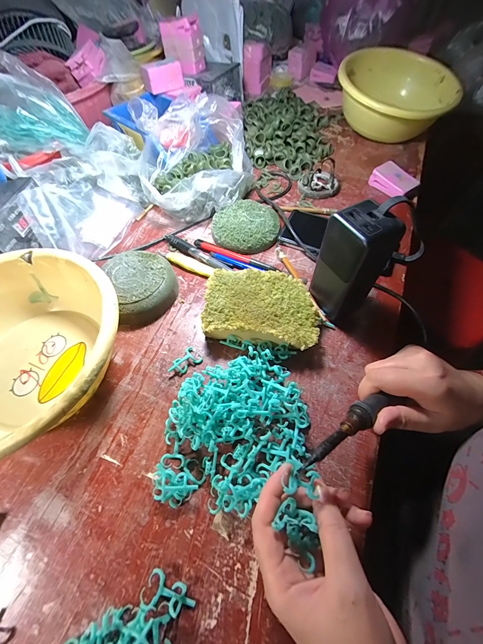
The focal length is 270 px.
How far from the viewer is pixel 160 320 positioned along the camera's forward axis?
356 mm

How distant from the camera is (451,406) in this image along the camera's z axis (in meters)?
0.237

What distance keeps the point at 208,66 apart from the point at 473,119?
2.482ft

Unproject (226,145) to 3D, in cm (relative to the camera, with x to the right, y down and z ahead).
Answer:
(-2.8, -33.2, 51.1)

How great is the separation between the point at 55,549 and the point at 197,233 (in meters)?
0.407

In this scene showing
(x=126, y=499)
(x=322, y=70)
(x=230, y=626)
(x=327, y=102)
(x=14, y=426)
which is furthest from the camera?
(x=322, y=70)

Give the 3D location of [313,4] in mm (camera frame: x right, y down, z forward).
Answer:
(209, -915, 785)

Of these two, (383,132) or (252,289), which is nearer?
(252,289)

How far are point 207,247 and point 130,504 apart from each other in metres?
0.328

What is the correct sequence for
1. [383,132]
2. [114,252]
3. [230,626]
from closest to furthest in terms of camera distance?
[230,626], [114,252], [383,132]

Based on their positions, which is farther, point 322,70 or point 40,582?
point 322,70

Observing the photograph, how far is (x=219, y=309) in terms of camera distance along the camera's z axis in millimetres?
316

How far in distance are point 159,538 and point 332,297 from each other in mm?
301

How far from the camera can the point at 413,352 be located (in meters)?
0.262

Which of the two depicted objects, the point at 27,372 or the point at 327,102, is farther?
the point at 327,102

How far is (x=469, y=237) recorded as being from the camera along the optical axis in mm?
1323

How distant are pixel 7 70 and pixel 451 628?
2.643 ft

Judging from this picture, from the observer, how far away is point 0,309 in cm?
34.1

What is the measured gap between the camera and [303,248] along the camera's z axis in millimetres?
405

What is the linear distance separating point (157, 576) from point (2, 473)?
0.599 feet

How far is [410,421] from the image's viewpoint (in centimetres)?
23.8

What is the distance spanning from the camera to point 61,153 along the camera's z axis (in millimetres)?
472

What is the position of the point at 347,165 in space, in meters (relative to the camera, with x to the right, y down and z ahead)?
(0.203, -0.302, 0.524)
